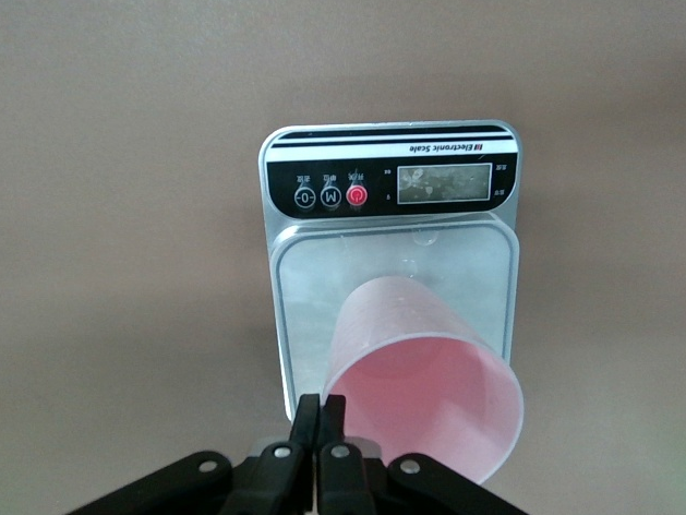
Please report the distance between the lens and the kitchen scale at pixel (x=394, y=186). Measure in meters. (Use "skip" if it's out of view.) Approx. 0.240 m.
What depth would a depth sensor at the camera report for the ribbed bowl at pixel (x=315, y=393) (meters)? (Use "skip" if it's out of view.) skip
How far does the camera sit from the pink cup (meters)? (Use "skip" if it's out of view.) Approx. 0.219 m.
